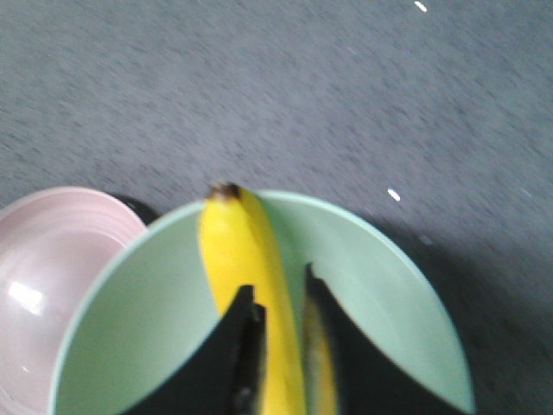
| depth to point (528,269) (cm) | 27 |
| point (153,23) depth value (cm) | 41 |
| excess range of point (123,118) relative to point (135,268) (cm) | 14 |
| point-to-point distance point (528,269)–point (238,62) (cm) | 27 |
